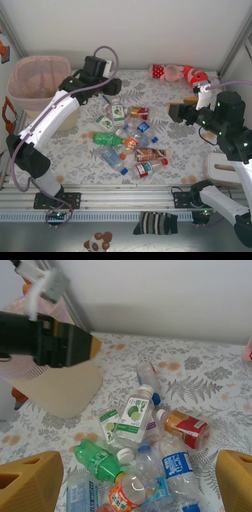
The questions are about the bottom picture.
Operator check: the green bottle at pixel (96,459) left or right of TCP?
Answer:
left
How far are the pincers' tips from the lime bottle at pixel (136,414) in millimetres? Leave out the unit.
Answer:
395
